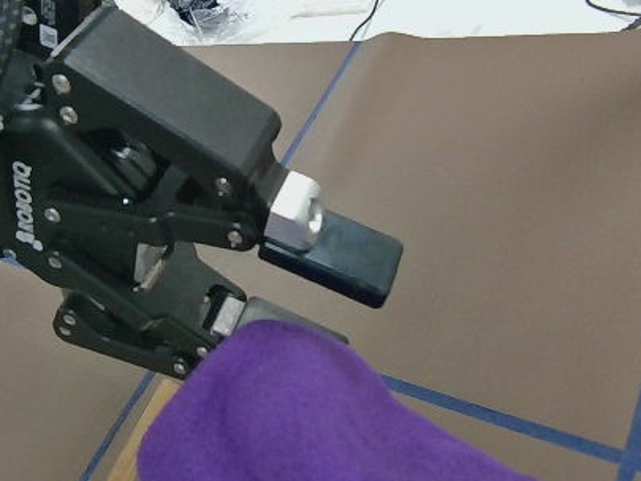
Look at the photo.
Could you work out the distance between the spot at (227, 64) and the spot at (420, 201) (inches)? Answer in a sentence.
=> A straight line from the spot at (227, 64) to the spot at (420, 201) would be 16.5 inches long.
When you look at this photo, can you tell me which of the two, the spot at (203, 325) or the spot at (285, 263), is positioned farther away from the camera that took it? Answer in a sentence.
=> Of the spot at (203, 325) and the spot at (285, 263), the one with the larger depth is the spot at (203, 325).
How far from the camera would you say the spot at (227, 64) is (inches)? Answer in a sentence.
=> Along the camera's viewing axis, the spot at (227, 64) is 38.5 inches out.
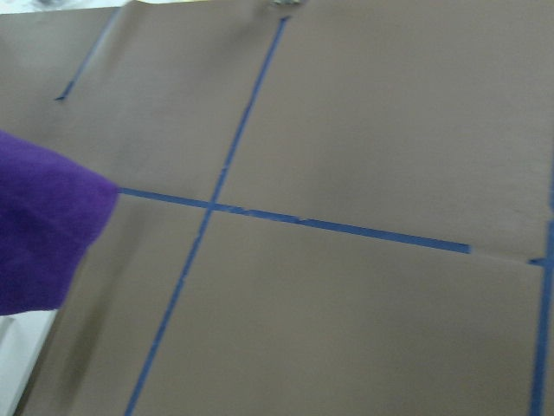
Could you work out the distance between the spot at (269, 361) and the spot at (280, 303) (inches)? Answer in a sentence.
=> A straight line from the spot at (269, 361) to the spot at (280, 303) would be 2.5 inches long.
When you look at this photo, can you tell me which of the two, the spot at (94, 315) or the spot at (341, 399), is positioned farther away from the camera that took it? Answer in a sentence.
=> Of the spot at (94, 315) and the spot at (341, 399), the one with the larger depth is the spot at (94, 315).
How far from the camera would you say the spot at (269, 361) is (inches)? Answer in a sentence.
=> Along the camera's viewing axis, the spot at (269, 361) is 17.1 inches out.
